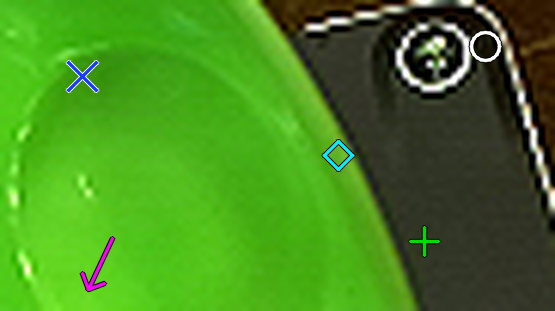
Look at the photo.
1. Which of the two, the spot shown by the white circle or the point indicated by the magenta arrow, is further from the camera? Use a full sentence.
Of the spot shown by the white circle and the point indicated by the magenta arrow, the more distant from the viewpoint is the spot shown by the white circle.
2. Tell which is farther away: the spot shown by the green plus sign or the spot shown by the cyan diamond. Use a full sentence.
Measured from the camera, the farther of the spot shown by the green plus sign and the spot shown by the cyan diamond is the spot shown by the green plus sign.
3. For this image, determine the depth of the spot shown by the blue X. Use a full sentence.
The distance from the camera to the spot shown by the blue X is 16.1 cm.
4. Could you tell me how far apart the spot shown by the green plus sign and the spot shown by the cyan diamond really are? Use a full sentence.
Between the spot shown by the green plus sign and the spot shown by the cyan diamond, the distance is 34.0 cm.
